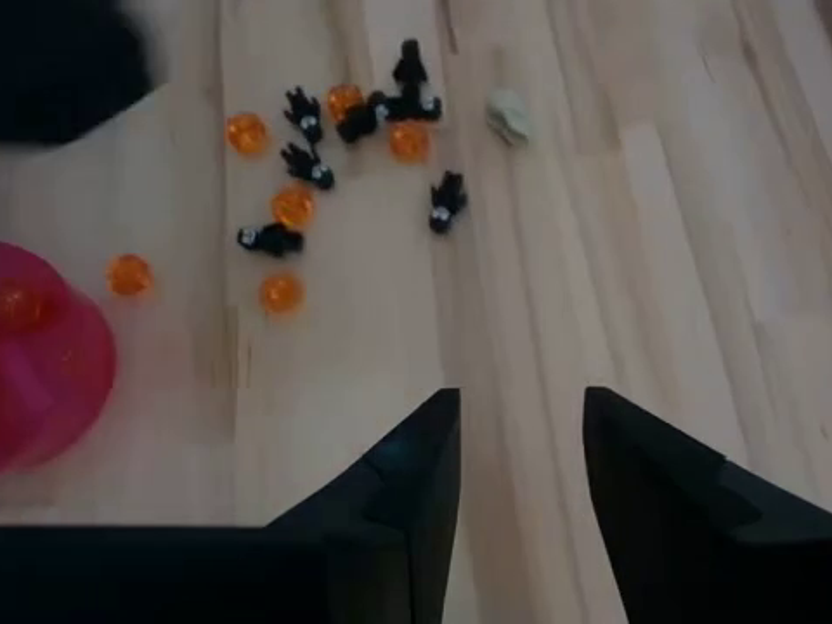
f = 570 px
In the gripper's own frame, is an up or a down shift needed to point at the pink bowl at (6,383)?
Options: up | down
down
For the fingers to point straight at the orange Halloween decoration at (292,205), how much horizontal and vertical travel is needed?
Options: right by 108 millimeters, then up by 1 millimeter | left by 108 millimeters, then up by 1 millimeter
left by 108 millimeters, then up by 1 millimeter
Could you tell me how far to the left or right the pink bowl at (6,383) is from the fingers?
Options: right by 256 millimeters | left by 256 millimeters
left by 256 millimeters
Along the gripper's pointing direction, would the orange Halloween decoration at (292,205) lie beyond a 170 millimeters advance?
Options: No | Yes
Yes
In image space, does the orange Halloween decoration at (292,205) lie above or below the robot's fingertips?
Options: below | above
above
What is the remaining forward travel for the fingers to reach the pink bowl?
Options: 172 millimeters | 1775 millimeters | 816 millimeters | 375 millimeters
172 millimeters
